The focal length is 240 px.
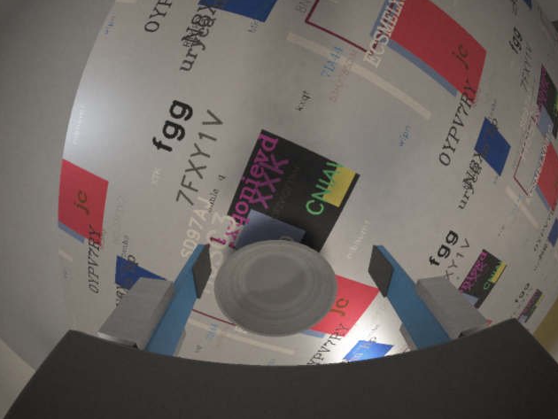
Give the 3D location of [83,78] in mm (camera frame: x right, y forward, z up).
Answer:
(-174, 142, 117)

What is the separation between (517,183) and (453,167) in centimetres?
12.1

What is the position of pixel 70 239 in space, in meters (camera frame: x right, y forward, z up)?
(-0.223, 0.189, -0.032)

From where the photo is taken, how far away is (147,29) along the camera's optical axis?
13.5 centimetres

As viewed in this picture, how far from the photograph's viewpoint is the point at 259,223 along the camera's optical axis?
188 mm

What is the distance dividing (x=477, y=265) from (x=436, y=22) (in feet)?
0.859

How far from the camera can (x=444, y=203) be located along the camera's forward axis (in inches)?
7.35

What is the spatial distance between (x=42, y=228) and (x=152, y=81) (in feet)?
6.084

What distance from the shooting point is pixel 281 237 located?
0.192 meters

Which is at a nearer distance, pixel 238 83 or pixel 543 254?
pixel 238 83

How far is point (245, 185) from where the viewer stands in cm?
17.8

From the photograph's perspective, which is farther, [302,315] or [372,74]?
[302,315]

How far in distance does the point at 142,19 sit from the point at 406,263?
1.053ft

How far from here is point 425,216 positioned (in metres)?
0.190

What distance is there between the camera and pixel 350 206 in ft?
0.608

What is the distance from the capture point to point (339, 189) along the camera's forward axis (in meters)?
0.181
